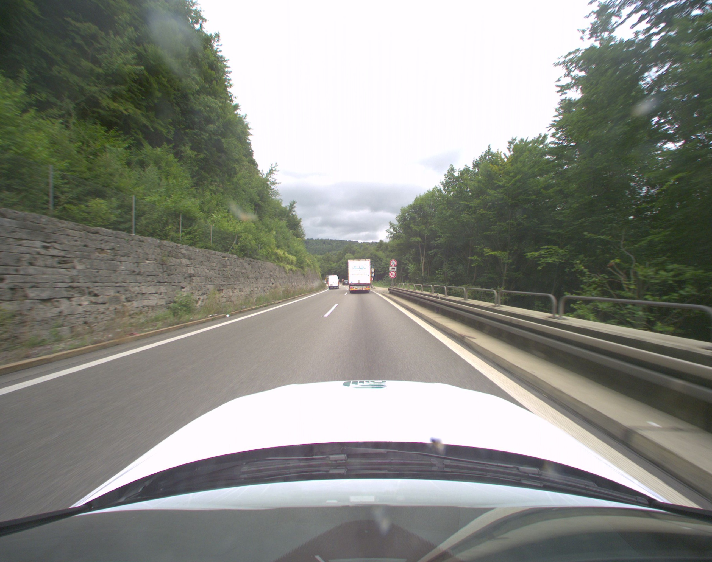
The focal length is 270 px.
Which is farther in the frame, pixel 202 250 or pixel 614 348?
pixel 202 250

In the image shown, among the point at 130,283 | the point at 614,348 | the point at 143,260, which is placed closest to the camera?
the point at 614,348

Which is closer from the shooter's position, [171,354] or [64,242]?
[171,354]

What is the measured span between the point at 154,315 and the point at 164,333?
1.20m

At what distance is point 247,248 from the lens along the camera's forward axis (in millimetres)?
18553

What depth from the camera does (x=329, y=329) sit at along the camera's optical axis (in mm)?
8463

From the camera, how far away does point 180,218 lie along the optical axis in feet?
40.6

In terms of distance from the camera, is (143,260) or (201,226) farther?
(201,226)

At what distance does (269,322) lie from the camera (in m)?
10.0

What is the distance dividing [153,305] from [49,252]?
3204mm

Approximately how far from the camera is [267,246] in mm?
23772

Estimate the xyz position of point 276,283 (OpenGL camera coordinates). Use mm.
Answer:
(-7441, -386, -23391)

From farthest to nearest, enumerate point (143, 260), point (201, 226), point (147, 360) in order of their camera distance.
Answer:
point (201, 226) > point (143, 260) > point (147, 360)

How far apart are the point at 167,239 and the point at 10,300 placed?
6432mm

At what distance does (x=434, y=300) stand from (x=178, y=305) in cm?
1004

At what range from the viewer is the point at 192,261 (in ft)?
40.3

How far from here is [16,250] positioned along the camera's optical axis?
593 cm

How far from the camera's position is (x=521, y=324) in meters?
4.94

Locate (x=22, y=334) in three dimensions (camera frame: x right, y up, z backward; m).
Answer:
(-7.15, -1.15, -5.63)

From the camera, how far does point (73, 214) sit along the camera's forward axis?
861 centimetres

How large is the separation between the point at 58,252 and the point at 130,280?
2050 millimetres

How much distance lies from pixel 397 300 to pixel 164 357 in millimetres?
13768

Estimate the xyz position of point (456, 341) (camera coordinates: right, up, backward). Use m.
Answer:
(2.36, -1.50, -6.57)
